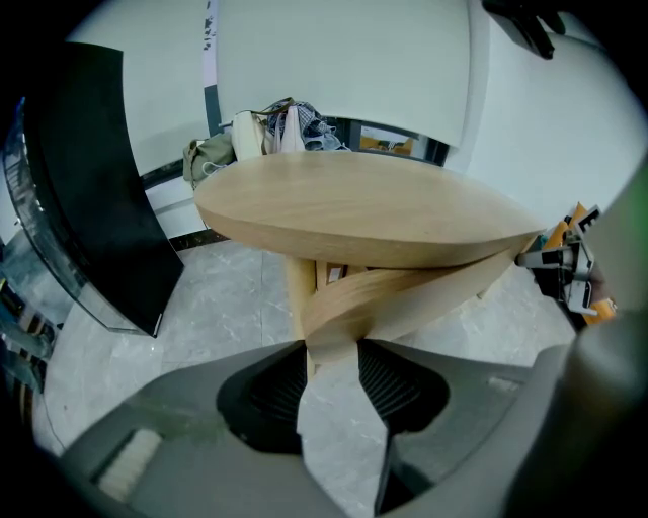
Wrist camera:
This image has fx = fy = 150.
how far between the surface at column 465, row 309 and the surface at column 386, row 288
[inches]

29.3 in

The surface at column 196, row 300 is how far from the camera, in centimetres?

50.8 cm

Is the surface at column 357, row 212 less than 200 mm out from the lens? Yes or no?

yes

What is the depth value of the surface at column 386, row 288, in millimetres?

67 mm

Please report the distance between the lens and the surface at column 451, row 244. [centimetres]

6.8 cm

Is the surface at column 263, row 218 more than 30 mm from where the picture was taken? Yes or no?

yes

